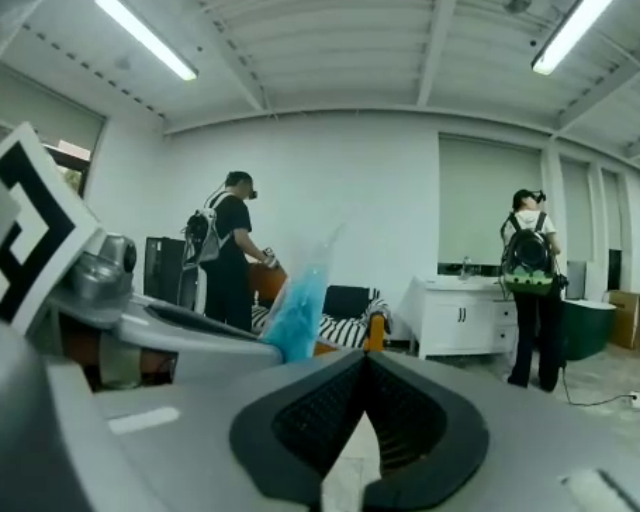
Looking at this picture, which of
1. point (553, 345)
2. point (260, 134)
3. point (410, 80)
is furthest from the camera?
point (260, 134)

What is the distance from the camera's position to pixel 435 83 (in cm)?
156.3

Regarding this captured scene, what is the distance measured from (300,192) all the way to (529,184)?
272.6cm

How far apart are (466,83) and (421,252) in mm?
1830

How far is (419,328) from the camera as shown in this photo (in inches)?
63.08

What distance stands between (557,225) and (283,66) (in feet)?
11.499

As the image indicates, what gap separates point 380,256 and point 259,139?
6.610 feet

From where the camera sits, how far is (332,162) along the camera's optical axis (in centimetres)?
219.9

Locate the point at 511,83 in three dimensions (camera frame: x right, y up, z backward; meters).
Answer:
(1.767, 1.732, -1.175)

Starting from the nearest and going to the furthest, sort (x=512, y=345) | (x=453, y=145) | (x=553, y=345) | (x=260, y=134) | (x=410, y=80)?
(x=553, y=345) → (x=512, y=345) → (x=410, y=80) → (x=453, y=145) → (x=260, y=134)

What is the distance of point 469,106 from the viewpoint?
1627mm

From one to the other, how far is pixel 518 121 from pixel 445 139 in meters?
0.916

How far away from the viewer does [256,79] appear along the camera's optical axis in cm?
194.7

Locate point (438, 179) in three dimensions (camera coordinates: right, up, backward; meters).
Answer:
(1.199, 0.808, -1.898)

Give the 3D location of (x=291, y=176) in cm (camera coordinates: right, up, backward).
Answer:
(-33.3, 87.9, -232.5)

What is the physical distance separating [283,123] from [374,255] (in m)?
1.923

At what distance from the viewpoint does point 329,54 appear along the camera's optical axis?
1.518 m

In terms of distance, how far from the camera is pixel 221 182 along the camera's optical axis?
2580mm

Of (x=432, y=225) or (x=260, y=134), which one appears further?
(x=260, y=134)

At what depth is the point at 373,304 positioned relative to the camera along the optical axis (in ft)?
5.706

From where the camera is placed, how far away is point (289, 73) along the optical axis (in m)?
1.833

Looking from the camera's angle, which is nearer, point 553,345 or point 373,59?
point 553,345

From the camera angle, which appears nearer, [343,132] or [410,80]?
[410,80]
